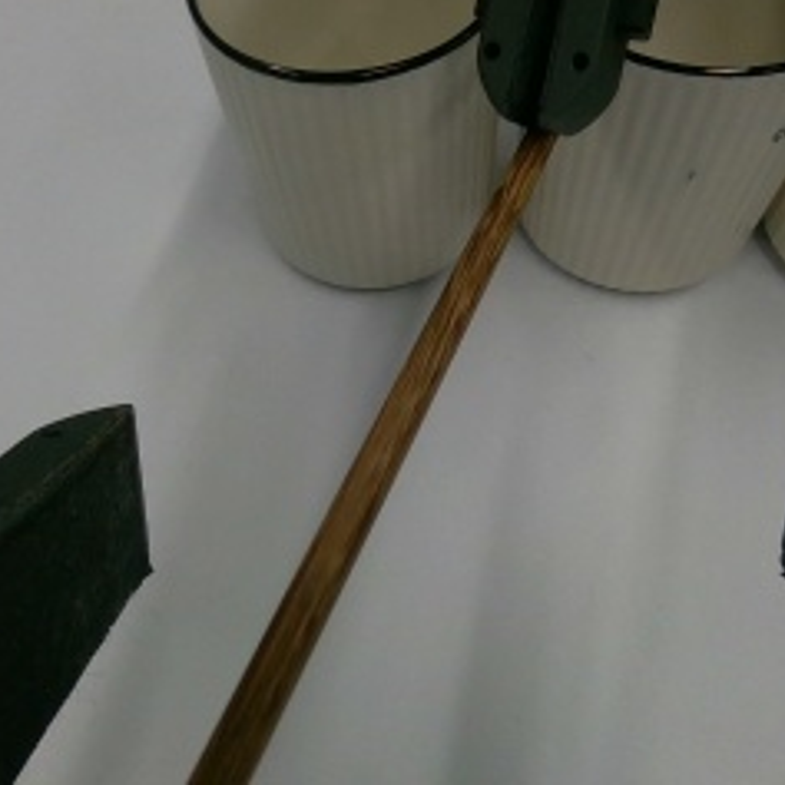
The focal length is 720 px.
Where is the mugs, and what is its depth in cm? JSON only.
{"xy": [352, 130], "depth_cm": 18.8}
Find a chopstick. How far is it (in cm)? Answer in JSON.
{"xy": [395, 452], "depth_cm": 11.1}
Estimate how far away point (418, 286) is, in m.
0.262
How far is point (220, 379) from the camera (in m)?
0.249
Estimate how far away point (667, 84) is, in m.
0.174
